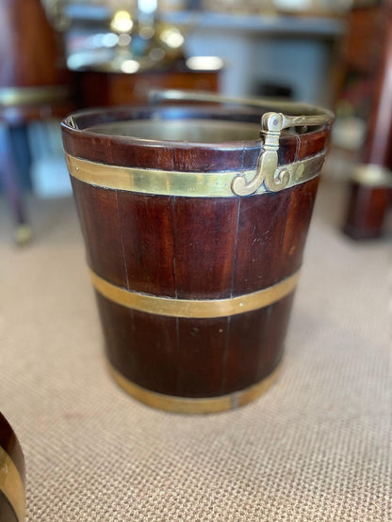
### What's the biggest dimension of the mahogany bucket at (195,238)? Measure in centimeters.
42.2 centimeters

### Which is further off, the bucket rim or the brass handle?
the bucket rim

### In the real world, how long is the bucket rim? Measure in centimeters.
43.9 centimeters

